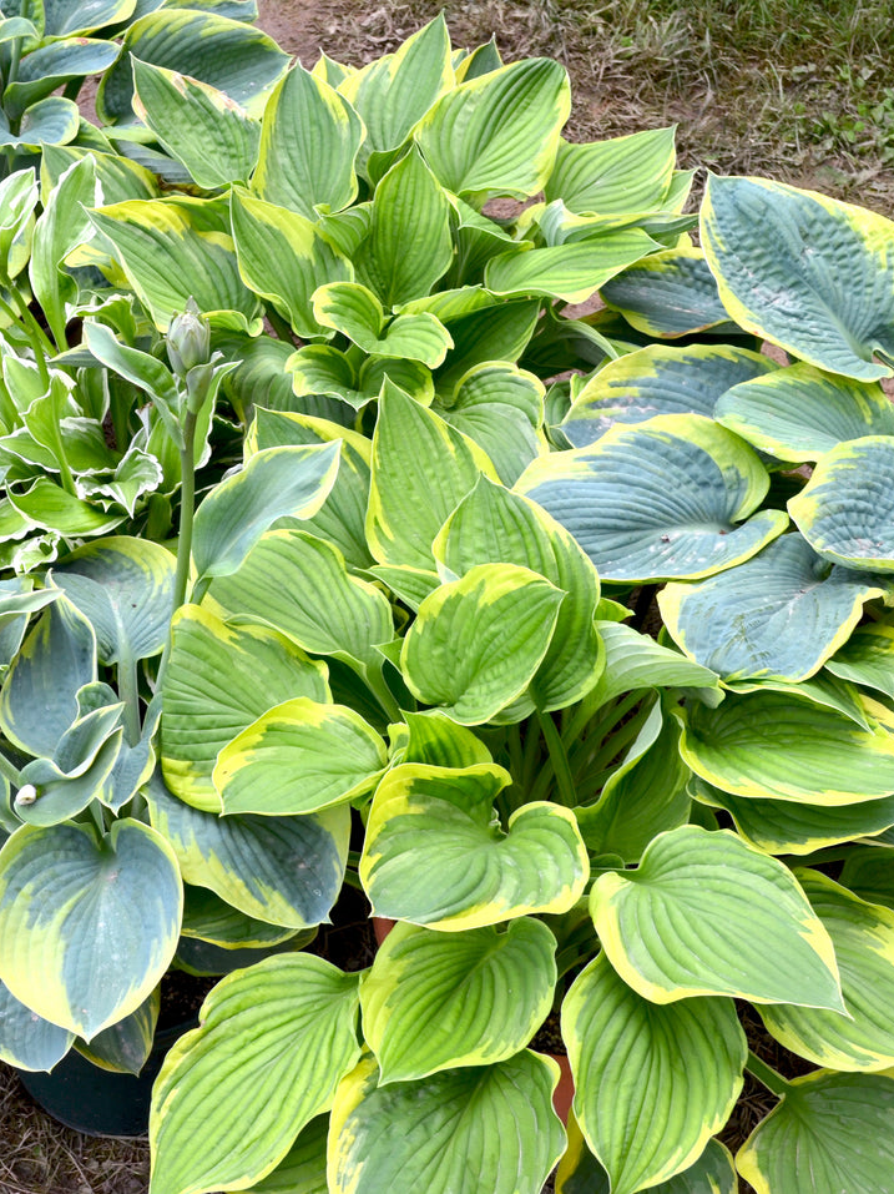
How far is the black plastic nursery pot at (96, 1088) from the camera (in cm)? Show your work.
Opposite edges: (18, 1075), (196, 1026)
True size ~ 22.8 cm
Apparent size = sqrt((196 - 18)**2 + (1075 - 1026)**2) = 185 px
Focal length ~ 1320 px
Depth = focal length * true size / apparent size = 1320 * 22.8 / 185 = 162.7 cm
